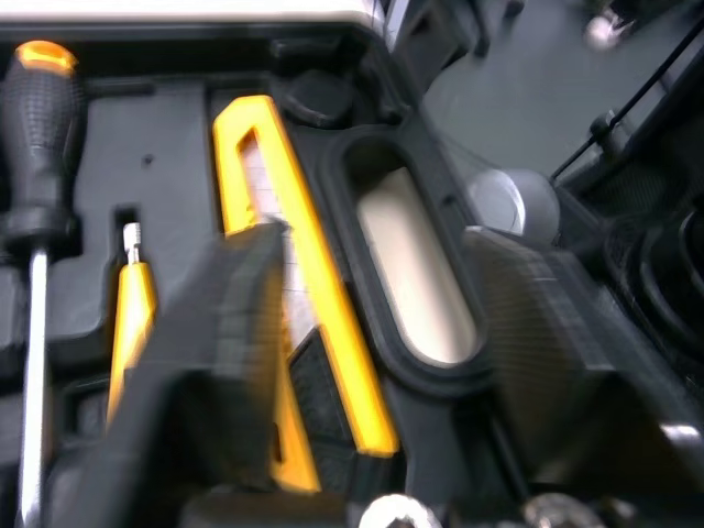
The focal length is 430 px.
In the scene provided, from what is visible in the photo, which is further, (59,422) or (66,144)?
(66,144)

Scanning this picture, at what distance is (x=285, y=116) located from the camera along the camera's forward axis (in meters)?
0.187

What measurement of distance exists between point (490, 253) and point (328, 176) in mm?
90

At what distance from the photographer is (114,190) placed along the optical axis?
15.1 centimetres

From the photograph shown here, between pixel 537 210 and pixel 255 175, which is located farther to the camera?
pixel 537 210

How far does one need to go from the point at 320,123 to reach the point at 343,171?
0.030 meters

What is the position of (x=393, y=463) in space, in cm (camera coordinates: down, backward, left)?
(5.7, -12.2, -1.2)

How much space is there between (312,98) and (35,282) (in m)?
0.125

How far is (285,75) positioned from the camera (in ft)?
0.638

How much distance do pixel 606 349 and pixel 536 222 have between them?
1.051 ft

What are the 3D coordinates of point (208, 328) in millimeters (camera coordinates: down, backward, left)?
(9, -61, 20)

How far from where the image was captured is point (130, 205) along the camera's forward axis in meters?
0.150

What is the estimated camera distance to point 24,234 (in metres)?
0.133

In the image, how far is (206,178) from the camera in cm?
16.2

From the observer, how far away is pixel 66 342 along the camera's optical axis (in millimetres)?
120

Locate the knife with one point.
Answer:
(298,308)

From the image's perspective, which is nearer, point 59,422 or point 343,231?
point 59,422

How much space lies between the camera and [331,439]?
0.408 ft
